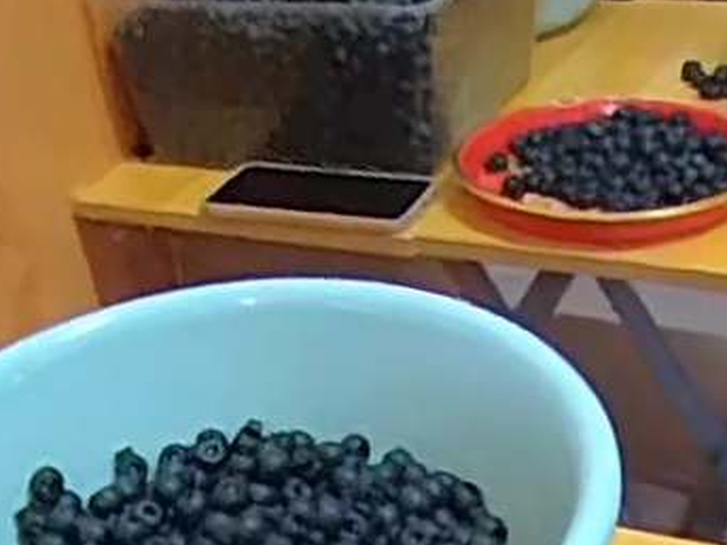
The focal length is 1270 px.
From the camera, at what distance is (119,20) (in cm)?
97.6

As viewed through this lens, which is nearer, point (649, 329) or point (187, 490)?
point (187, 490)

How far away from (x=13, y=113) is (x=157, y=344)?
1.237ft

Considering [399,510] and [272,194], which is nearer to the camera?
[399,510]

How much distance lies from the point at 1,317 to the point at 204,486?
0.393 meters

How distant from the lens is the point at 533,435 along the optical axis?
563 millimetres

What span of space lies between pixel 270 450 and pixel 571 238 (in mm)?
315

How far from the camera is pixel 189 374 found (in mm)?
621

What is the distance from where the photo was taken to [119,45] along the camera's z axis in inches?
38.13

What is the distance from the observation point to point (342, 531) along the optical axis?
1.740 ft

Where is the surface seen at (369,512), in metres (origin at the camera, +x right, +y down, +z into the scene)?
(0.003, 0.102, 0.544)

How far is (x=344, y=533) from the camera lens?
1.735 feet

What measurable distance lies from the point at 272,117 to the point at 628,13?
422 mm

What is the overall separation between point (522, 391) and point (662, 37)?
70.9 cm

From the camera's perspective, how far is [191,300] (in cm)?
61.5

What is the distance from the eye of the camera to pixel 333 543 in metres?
0.524

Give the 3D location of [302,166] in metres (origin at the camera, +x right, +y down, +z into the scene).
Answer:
(-0.047, -0.081, 0.965)

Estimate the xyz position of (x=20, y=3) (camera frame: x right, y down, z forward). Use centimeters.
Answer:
(-24.8, -19.4, 91.2)

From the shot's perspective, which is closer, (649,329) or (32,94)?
(32,94)

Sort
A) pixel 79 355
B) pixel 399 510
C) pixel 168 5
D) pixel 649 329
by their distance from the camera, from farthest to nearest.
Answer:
pixel 649 329
pixel 168 5
pixel 79 355
pixel 399 510

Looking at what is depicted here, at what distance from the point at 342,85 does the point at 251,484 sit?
16.63 inches

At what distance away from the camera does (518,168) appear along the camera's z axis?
93.8cm

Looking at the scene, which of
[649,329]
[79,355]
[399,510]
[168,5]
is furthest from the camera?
[649,329]
